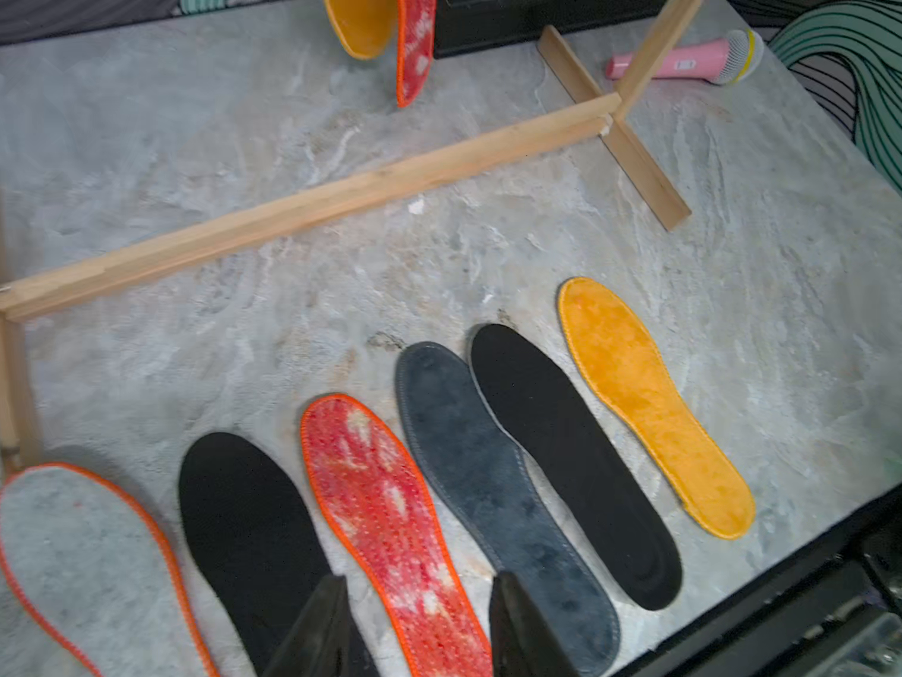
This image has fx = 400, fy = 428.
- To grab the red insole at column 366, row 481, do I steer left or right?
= left
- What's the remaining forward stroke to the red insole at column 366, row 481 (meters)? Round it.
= 0.17
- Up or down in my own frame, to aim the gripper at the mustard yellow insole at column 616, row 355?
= down
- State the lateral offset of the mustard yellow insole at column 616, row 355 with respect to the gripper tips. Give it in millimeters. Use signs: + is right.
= 179
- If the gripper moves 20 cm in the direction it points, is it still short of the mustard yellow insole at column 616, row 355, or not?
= Yes.
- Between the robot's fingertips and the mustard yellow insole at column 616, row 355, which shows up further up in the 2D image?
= The mustard yellow insole at column 616, row 355.
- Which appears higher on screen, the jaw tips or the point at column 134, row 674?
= The jaw tips.
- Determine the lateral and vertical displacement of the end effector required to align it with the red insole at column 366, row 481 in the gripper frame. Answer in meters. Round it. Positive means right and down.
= -0.04, 0.12
